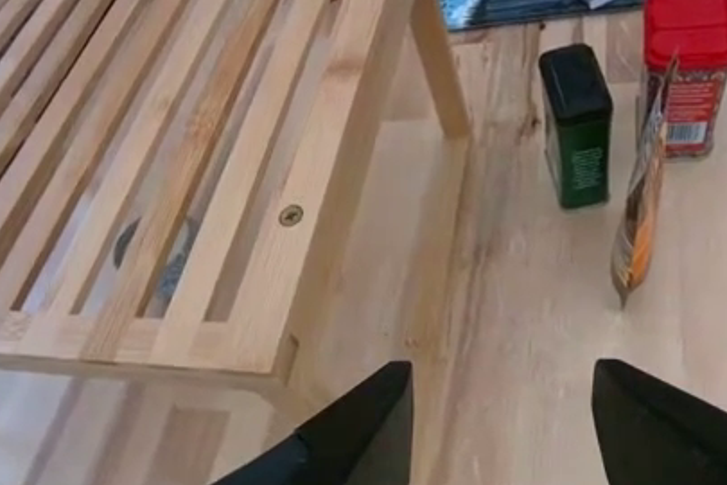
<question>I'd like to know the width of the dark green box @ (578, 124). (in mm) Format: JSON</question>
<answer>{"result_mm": 36}</answer>
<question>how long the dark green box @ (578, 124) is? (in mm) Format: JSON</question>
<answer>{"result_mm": 99}</answer>
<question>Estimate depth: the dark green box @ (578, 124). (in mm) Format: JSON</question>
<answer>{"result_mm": 325}</answer>
